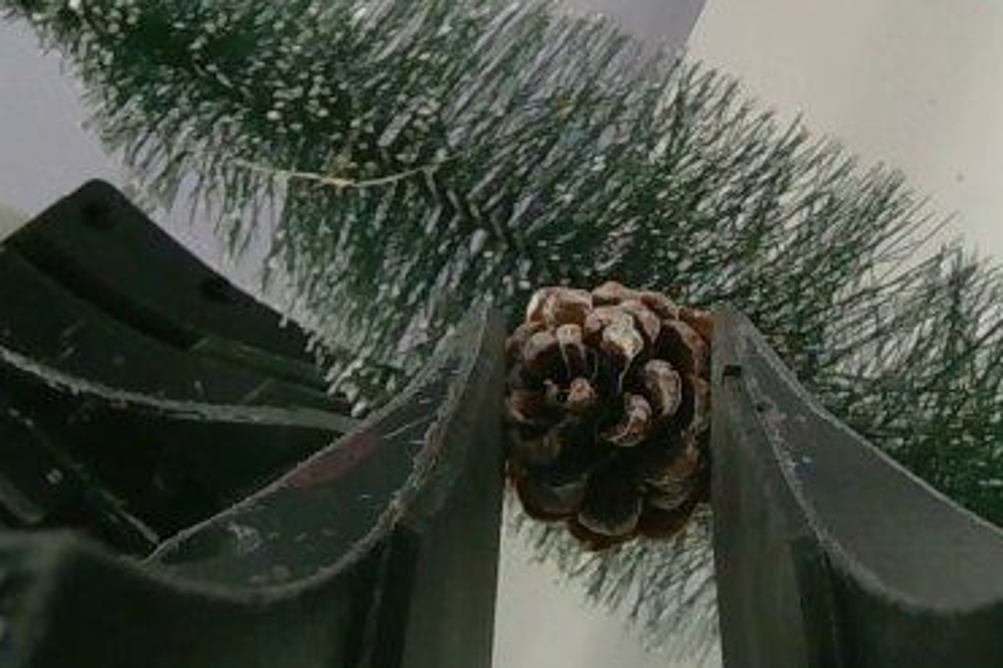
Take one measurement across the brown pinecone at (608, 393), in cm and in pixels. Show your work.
Real size ≈ 3.5 cm
Edges: (604, 547), (612, 285)
Size in the image = √((612 - 604)² + (547 - 285)²) = 262 px
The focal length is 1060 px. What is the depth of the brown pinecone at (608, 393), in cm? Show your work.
Distance from the camera = focal length · real size / size in the image = 1060 · 3.5 / 262 = 14.2 cm
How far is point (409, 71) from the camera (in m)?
0.195
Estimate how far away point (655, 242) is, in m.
0.200
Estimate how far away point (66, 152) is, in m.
0.604
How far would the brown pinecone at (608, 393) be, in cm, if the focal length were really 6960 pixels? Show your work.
Distance from the camera = focal length · real size / size in the image = 6960 · 3.5 / 262 = 93.0 cm
